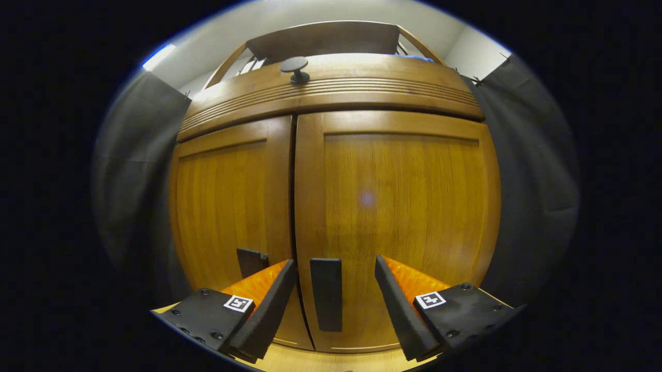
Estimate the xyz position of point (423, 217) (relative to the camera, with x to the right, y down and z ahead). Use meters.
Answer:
(0.106, 0.036, 0.167)

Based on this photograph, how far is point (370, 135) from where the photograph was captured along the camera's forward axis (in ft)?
0.59

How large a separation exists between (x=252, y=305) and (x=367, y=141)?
0.654 ft

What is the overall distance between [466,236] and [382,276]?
0.14 metres

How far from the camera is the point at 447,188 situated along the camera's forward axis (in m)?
0.17

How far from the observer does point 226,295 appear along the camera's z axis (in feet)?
0.21

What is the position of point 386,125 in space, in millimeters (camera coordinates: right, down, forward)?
(65, -87, 177)

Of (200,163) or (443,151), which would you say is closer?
(443,151)

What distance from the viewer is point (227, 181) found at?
201 mm

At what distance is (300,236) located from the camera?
0.18 m

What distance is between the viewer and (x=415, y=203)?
170 mm

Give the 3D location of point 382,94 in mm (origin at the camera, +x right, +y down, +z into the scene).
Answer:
(68, -148, 182)

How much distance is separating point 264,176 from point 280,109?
10.8 cm

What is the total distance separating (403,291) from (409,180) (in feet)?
0.43

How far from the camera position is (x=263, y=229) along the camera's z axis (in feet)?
0.64

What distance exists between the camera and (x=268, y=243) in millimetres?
194

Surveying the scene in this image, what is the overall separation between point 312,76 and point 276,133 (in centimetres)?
12.2

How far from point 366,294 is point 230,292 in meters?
0.16

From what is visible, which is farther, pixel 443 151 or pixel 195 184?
pixel 195 184

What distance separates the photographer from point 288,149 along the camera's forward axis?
195 mm
